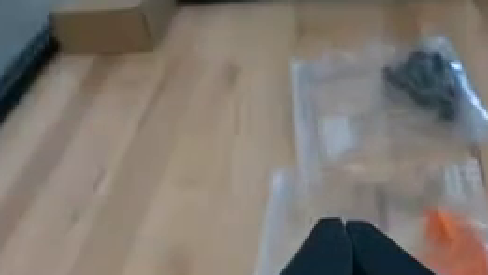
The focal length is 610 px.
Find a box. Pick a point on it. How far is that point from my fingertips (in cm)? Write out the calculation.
Where the fingertips would meet: at (349, 253), depth ~ 11.0 cm
Box: at (111, 21), depth ~ 62.7 cm
Ahead = object depth - fingertip depth = 62.7 - 11.0 = 51.7 cm
Right of the fingertips ~ -19.8 cm
Down from the fingertips ~ -15.0 cm
Straight-line distance = sqrt(ahead**2 + right**2 + down**2) = sqrt(51.7**2 + (-19.8)**2 + (-15.0)**2) = 57.4 cm
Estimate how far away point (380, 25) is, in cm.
63.4
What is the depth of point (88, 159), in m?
0.512
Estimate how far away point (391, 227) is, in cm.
41.5
